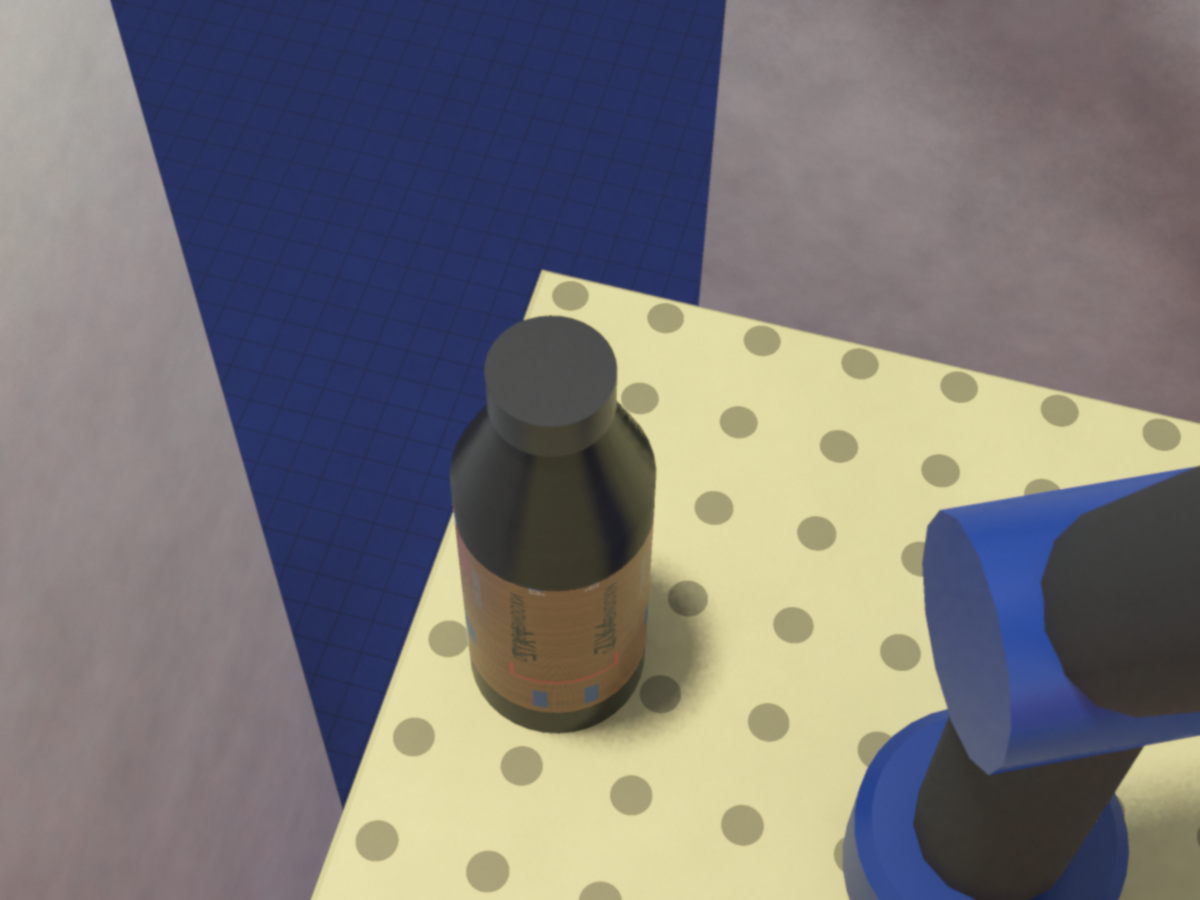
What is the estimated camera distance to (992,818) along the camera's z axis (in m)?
0.45

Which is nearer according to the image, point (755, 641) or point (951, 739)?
point (951, 739)

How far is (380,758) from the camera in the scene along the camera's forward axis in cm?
54.9

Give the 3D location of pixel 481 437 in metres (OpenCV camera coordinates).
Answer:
(-0.028, -0.003, 0.460)

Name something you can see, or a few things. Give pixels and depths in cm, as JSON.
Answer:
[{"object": "bottle", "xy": [554, 529], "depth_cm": 45.9}]

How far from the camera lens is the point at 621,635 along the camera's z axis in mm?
515

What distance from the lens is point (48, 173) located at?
1.929 feet

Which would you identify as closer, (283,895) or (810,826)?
(810,826)

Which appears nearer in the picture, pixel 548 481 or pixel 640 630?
pixel 548 481

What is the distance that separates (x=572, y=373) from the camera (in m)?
0.44

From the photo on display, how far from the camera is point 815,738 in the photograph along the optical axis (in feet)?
1.82

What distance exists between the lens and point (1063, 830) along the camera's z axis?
1.470 feet

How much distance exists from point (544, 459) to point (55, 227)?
0.754 ft

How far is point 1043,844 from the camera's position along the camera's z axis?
45.6cm

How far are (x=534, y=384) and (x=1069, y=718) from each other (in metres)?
0.14

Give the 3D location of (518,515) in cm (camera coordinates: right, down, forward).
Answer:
(-1.9, 1.5, 45.9)

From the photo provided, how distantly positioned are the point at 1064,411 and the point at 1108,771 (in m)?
0.21

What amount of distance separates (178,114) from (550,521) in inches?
58.80
